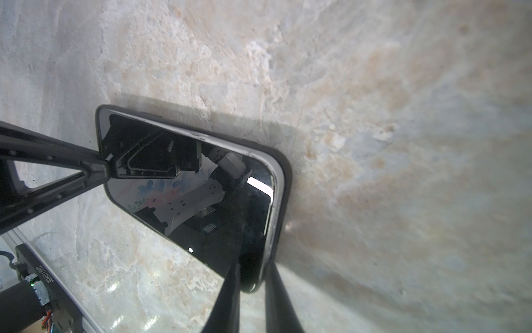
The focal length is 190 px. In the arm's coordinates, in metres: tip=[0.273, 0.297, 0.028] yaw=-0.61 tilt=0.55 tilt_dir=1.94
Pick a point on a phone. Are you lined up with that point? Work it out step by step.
Phone: pixel (204, 185)
Where the gripper would land: (254, 267)
Offset right in the picture ≈ -0.030 m
Offset up in the picture ≈ 0.039 m
Picture right, in the arm's axes = (cos(yaw), sin(yaw)) = (cos(-0.61), sin(-0.61)) = (0.820, -0.573)
Picture up, in the arm's axes = (-sin(yaw), cos(yaw)) = (0.573, 0.820)
Move = offset right * picture right + offset up * picture up = -0.030 * (0.820, -0.573) + 0.039 * (0.573, 0.820) = (-0.002, 0.049) m
Target = tip + move = (0.273, 0.297) + (-0.002, 0.049) = (0.271, 0.346) m
Distance to move = sqrt((-0.002)^2 + 0.049^2) = 0.049 m
Lined up (within 0.02 m)? 0.049 >= 0.02, so no
